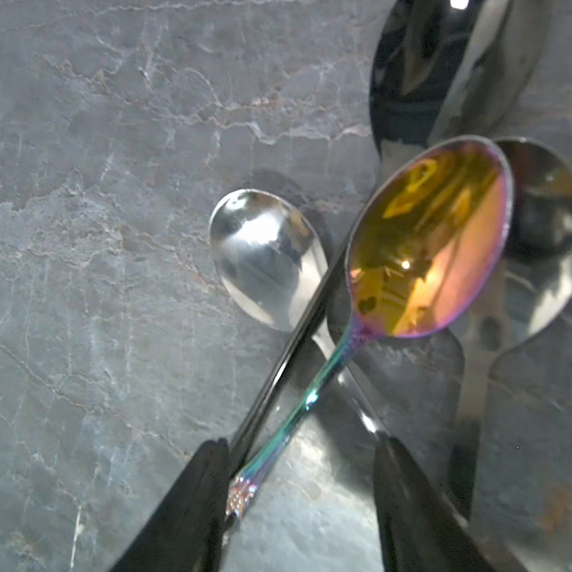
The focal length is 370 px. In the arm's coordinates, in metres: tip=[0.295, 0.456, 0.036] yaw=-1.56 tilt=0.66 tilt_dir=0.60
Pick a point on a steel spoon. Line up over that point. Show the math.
Steel spoon: at (269, 255)
Going straight down, the gripper lands at: (331, 427)
Offset right in the picture: about -0.014 m
Offset up in the picture: about 0.050 m
Picture right, in the arm's axes = (cos(yaw), sin(yaw)) = (cos(-1.56), sin(-1.56)) = (0.011, -1.000)
Picture up, in the arm's axes = (-sin(yaw), cos(yaw)) = (1.000, 0.011)
Move = offset right * picture right + offset up * picture up = -0.014 * (0.011, -1.000) + 0.050 * (1.000, 0.011) = (0.050, 0.015) m
New position = tip + move = (0.295, 0.456) + (0.050, 0.015) = (0.345, 0.471) m
Distance to move = sqrt(0.050^2 + 0.015^2) = 0.052 m
Already lined up (within 0.02 m)? 0.052 >= 0.02, so no
